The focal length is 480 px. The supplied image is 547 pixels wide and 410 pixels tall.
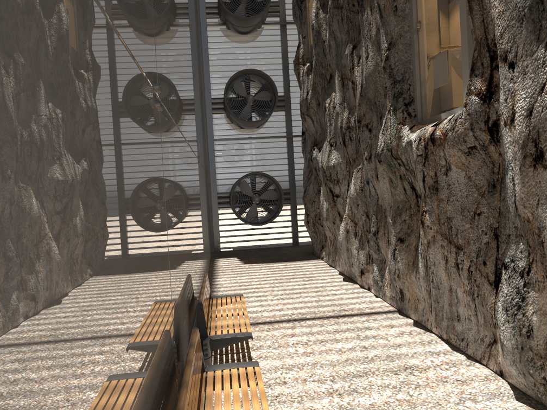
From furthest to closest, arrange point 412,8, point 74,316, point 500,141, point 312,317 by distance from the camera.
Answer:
point 312,317
point 412,8
point 500,141
point 74,316

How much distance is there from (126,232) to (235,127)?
14.0 meters

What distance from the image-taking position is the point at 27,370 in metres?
0.90

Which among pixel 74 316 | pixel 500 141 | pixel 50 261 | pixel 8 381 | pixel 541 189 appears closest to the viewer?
pixel 8 381

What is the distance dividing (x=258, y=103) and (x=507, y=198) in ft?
38.9

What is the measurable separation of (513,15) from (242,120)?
10.8 m

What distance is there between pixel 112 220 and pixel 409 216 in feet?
18.1

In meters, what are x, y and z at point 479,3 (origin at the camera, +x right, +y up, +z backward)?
(1.90, 1.86, -4.43)

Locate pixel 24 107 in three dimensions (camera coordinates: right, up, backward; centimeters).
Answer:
(-50, 20, -96)

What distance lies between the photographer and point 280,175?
15658mm

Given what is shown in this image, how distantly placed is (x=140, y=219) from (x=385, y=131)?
5.04 m

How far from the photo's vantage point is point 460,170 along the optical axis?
496 centimetres

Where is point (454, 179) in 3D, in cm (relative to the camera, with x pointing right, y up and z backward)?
(189, 27, -503)

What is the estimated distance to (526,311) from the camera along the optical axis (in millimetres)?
3873

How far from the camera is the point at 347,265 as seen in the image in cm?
952

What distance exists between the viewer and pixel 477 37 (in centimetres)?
459

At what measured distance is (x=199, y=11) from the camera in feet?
50.2

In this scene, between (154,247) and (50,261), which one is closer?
(50,261)

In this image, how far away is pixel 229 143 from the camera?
608 inches

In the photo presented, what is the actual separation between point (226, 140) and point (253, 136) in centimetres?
94

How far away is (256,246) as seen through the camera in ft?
51.2

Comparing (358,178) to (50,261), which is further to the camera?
(358,178)
